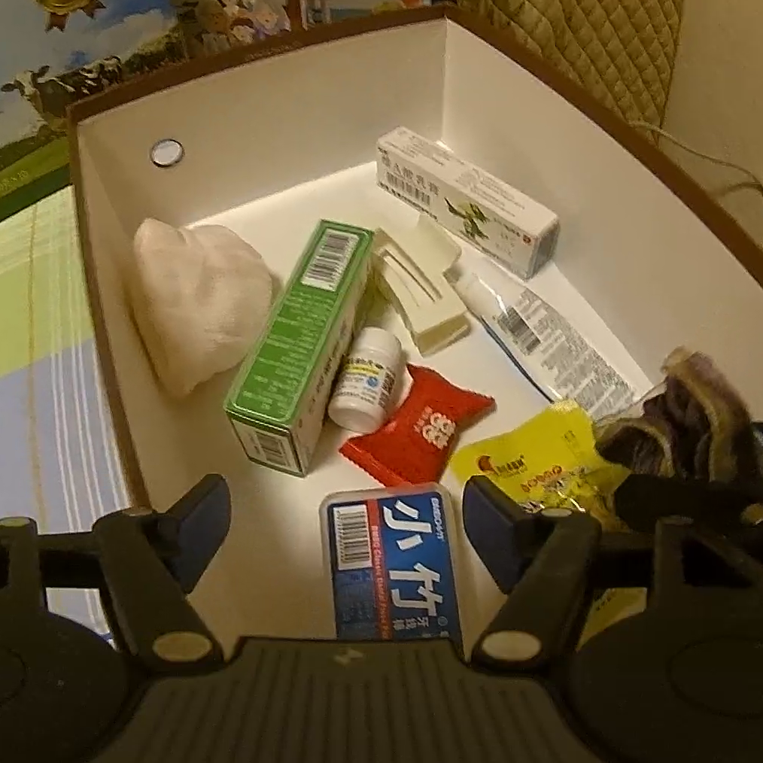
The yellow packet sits 0.255m from the camera.
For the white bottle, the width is 0.026m.
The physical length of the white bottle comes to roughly 0.052m.
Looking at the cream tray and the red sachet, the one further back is the cream tray.
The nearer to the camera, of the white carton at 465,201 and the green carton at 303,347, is the green carton.
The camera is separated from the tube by 0.284m.
